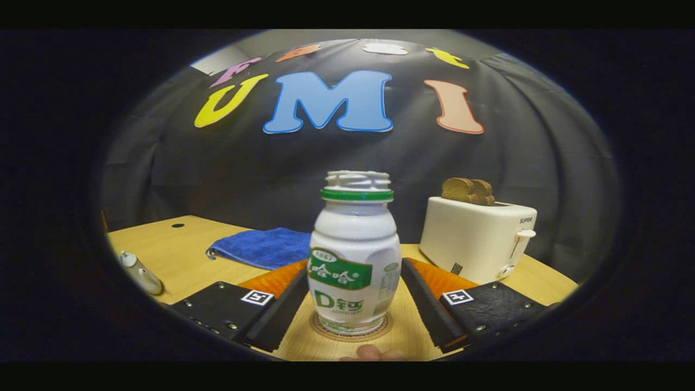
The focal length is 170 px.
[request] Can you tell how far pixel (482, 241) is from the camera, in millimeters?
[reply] 167
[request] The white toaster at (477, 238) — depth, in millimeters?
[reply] 178
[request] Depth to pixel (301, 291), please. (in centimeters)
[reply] 10.2
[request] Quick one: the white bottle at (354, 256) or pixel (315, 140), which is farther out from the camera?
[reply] pixel (315, 140)
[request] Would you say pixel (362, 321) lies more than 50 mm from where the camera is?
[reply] yep
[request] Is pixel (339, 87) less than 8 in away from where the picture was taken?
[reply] nope
